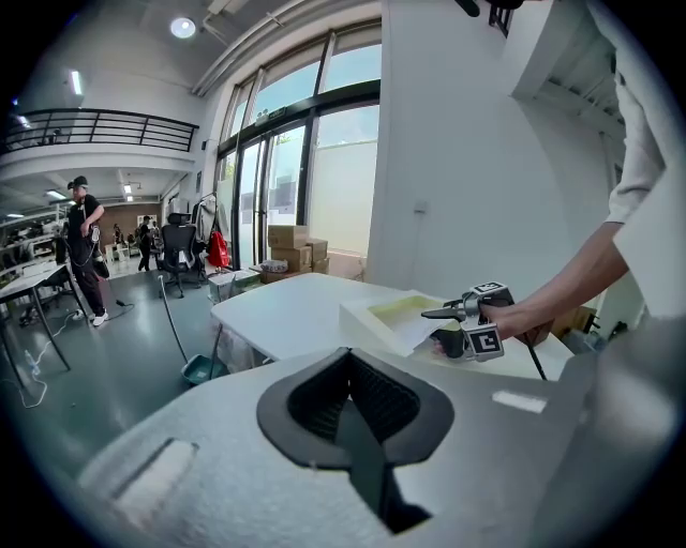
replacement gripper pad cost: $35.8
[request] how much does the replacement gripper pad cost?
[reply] the replacement gripper pad costs $35.8.
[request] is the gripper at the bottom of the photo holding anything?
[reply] no, nothing
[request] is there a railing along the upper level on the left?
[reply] yes, a black one
[request] From the camera's point of view, which is nearer: the point at column 341, row 183 or the point at column 214, row 274?
[reply] point at column 341, row 183
[request] depth of the point at column 221, row 153
I need it in meters. No need to be exact.
[reply] 2.5
[request] From where this photo was taken, how far away is the spot at column 397, row 313, in meters? No need to be exact.
[reply] 0.5
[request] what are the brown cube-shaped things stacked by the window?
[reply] cardboard boxes
